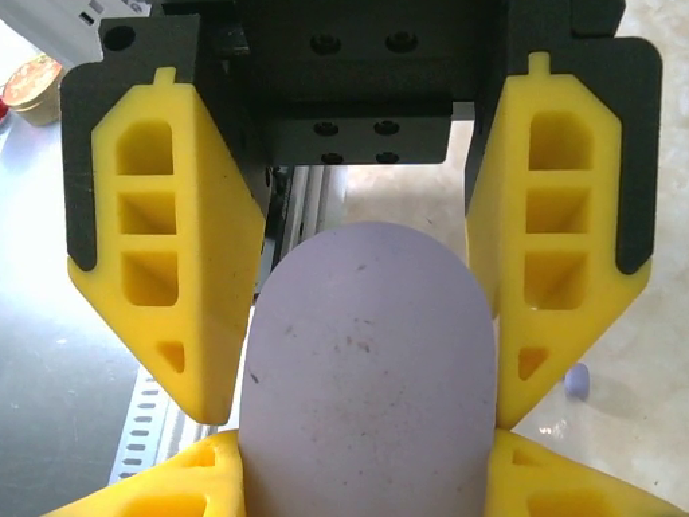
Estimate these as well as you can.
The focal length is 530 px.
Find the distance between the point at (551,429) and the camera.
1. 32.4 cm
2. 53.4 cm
1
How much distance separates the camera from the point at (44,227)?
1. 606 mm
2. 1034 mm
1
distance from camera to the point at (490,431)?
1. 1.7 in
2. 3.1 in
2
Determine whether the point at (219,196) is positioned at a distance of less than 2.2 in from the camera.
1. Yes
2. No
2
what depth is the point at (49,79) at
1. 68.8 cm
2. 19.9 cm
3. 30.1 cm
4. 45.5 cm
1
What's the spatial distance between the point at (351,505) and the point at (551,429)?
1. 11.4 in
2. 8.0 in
1
